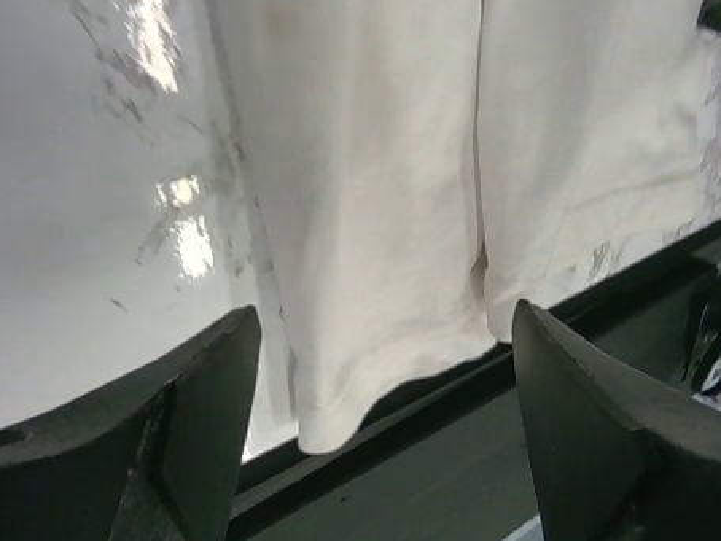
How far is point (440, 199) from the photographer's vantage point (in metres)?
0.223

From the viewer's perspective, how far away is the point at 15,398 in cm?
17.1

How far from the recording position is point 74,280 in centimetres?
16.6

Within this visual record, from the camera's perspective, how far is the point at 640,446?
0.073 metres

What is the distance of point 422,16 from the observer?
0.185 meters

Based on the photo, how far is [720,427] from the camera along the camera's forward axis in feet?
0.251

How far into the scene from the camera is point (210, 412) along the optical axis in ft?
0.367

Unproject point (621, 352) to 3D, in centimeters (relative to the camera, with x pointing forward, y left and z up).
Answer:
(36.1, -15.3, -4.8)

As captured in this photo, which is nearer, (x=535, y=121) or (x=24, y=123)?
(x=24, y=123)

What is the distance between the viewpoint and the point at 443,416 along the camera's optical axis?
290mm

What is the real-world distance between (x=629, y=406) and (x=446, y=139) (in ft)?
0.468

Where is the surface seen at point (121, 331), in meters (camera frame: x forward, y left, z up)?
(0.179, 0.067, -0.017)

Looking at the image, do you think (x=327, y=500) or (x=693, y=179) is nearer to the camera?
(x=327, y=500)

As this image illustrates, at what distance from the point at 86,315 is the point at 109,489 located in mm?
109

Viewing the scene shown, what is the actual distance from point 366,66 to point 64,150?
85mm

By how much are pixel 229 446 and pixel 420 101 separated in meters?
0.125

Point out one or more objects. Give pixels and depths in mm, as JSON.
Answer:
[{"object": "hem", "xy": [349, 384], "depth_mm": 229}]

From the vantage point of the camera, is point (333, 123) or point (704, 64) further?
point (704, 64)
